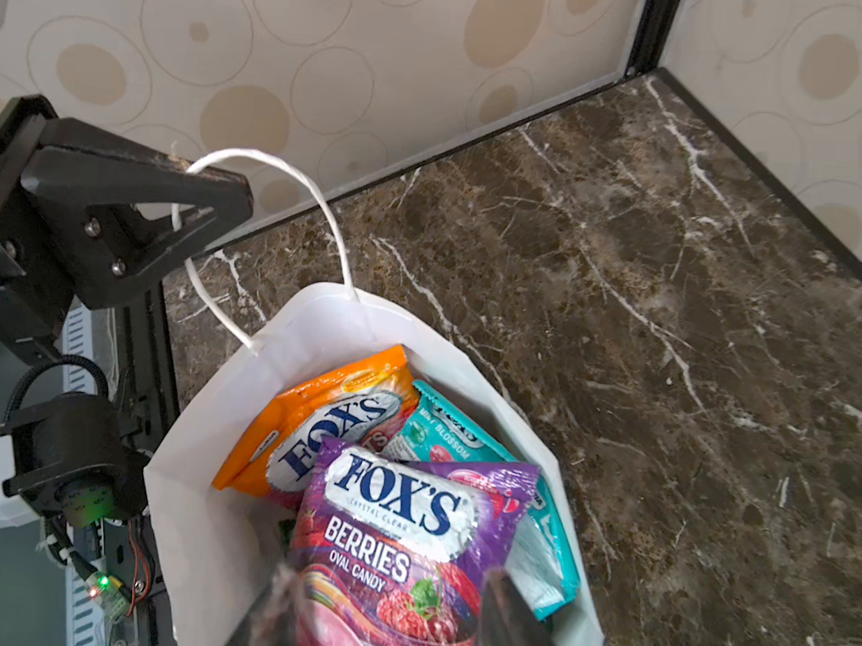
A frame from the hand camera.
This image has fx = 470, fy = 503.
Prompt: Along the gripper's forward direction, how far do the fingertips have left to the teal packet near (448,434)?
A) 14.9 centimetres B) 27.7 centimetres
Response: A

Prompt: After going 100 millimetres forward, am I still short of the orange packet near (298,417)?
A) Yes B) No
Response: A

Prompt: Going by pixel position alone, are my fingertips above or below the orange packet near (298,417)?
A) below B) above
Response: A

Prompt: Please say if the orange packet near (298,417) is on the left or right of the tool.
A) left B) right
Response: A

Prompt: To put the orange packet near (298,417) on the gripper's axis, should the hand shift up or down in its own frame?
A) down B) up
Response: A

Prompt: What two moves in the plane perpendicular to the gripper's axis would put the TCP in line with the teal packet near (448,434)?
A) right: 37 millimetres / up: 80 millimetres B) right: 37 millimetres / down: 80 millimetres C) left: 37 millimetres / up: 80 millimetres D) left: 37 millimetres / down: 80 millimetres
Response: B

